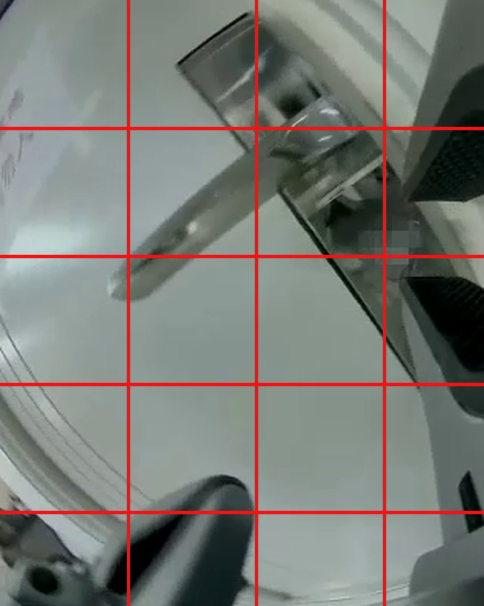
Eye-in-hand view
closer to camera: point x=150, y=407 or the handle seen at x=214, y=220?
handle seen at x=214, y=220
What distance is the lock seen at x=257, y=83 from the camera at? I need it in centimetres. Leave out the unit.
10.9
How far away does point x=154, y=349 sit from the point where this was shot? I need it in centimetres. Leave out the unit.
21.1
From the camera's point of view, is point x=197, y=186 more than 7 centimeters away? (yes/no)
yes
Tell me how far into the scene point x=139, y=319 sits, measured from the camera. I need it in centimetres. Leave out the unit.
20.4
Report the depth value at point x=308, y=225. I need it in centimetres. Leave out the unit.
13.8
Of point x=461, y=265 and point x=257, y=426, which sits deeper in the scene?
point x=257, y=426
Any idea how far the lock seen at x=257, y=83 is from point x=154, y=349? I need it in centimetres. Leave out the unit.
22.4
